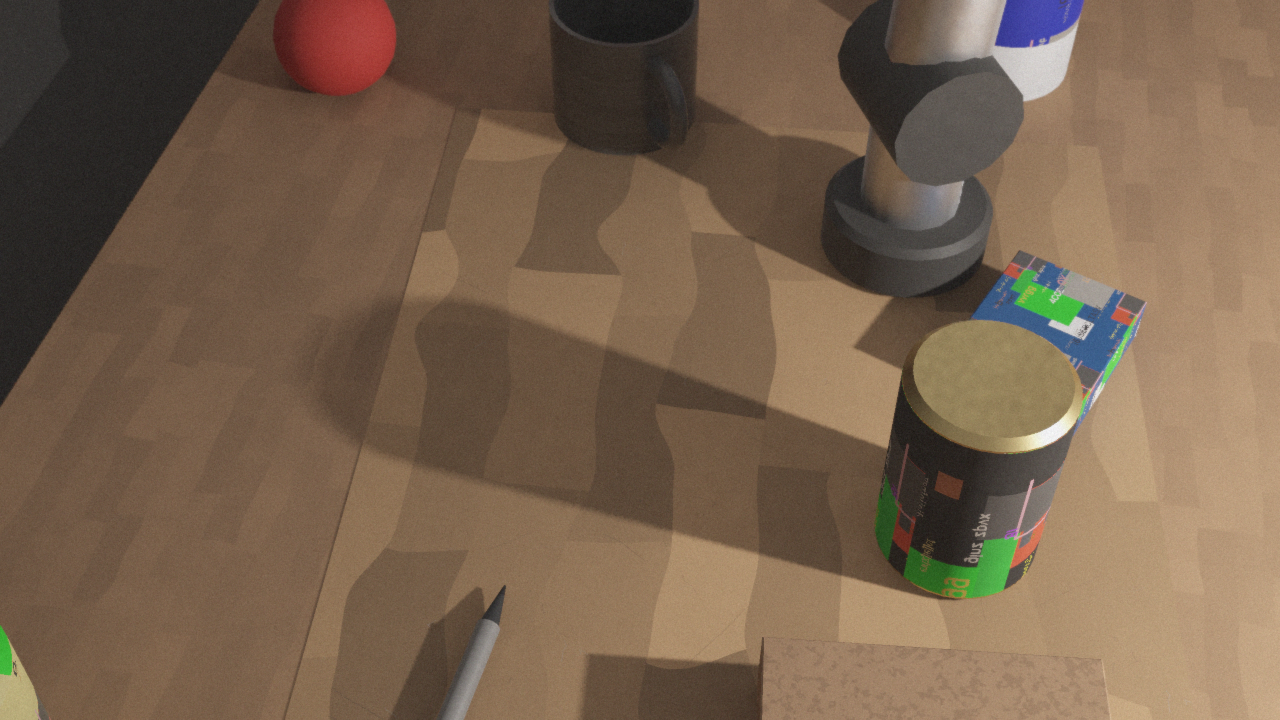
camera-nearest of the mug at (624, 78) and the surface at (761, 691):
The surface at (761, 691).
farther from viewpoint the surface at (183, 79) vs the can at (975, 456):
The surface at (183, 79).
closest to lens, the surface at (17, 240) or the surface at (638, 299):
The surface at (638, 299).
the surface at (508, 246) depth estimate:
0.857 meters.
nearer to lens (the surface at (933, 573) / the surface at (407, 229)):
The surface at (933, 573).
